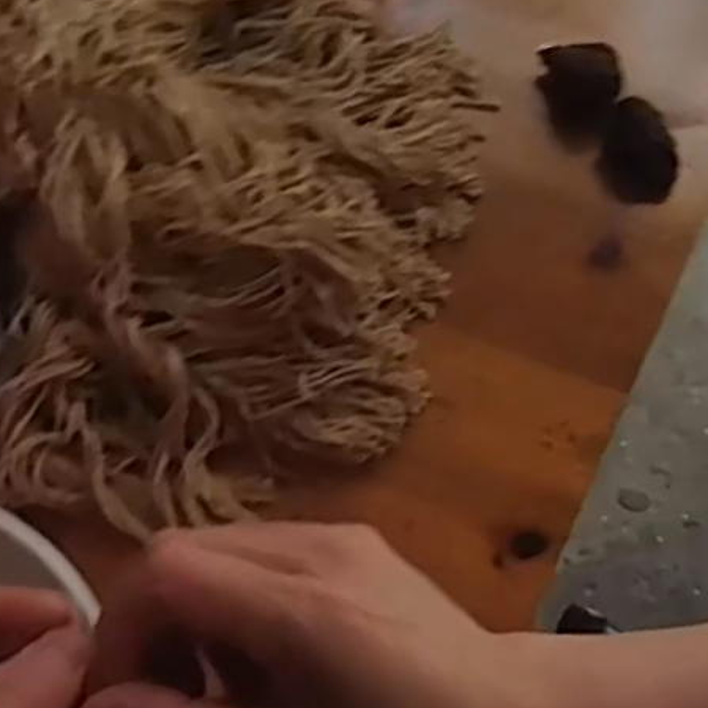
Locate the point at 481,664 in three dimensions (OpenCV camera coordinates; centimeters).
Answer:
(3.9, 9.4, 27.8)

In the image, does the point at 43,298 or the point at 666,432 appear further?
the point at 666,432

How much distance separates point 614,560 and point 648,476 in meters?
0.12

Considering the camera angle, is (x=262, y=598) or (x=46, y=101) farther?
(x=46, y=101)

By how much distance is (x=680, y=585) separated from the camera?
104.1 centimetres

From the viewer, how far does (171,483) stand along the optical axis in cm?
41.6

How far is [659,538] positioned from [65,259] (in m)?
0.84

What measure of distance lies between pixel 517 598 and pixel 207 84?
0.27 metres

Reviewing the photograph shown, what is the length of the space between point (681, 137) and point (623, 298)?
97mm

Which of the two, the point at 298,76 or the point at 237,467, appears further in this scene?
the point at 298,76

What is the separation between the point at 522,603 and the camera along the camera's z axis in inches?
15.48

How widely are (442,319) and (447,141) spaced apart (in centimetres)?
8.4

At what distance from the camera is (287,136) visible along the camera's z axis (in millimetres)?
441

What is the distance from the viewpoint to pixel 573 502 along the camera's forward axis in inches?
15.87

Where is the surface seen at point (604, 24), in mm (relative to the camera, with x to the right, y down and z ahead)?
(134, -172, 522)

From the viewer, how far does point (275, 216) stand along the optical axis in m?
0.41

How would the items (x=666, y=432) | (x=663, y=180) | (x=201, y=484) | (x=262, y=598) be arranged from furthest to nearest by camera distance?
(x=666, y=432) > (x=663, y=180) > (x=201, y=484) > (x=262, y=598)

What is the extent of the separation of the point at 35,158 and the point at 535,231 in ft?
0.74

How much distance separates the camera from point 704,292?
1.17 meters

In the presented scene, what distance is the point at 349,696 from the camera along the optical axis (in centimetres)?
24.0

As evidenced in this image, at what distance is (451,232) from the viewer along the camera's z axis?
462 millimetres

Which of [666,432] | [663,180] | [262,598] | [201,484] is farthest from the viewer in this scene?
[666,432]

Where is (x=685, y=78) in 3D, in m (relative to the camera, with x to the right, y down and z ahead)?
(0.170, -0.140, 0.498)
